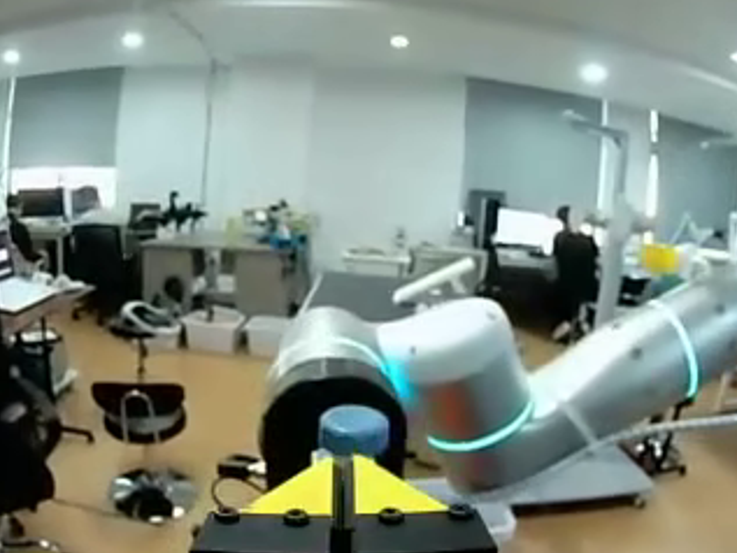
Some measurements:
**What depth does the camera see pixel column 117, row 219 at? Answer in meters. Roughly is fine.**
3.9

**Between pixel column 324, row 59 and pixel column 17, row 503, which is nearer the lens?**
pixel column 17, row 503

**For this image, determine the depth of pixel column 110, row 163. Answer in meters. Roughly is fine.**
4.7

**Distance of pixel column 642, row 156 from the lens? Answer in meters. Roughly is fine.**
5.1

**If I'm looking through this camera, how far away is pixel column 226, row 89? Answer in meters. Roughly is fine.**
4.7

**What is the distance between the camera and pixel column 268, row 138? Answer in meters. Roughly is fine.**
4.6

